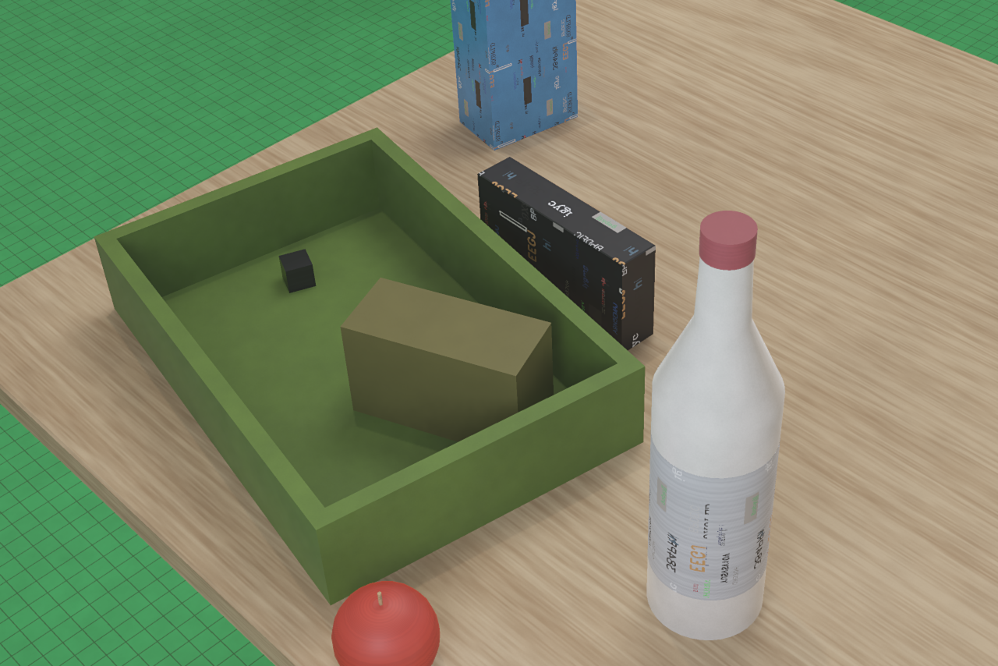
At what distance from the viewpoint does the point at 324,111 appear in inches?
119.68

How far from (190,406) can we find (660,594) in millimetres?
395

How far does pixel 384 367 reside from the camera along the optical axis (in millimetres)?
1074

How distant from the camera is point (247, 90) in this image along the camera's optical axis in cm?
311.4

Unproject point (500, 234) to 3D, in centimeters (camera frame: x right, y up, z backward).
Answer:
(0.2, 8.1, -121.4)

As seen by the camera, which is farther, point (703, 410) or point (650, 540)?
point (650, 540)

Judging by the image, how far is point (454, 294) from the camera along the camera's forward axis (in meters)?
1.220

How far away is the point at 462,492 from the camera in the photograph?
999 millimetres

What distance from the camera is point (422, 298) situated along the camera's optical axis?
1087 millimetres

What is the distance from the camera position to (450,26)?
10.749 feet

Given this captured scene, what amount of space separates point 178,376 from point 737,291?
492 millimetres

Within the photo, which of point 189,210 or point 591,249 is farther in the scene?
point 189,210

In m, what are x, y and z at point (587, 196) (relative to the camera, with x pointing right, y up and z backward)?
(0.079, 0.121, -1.319)

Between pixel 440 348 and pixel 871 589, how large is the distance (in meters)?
0.334

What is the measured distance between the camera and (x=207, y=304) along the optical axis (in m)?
1.225

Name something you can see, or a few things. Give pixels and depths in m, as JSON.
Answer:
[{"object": "bottle", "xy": [714, 448], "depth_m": 0.836}, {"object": "block", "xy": [444, 360], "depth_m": 1.041}]

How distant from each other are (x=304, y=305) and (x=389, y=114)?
0.964 ft

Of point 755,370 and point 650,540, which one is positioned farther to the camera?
point 650,540
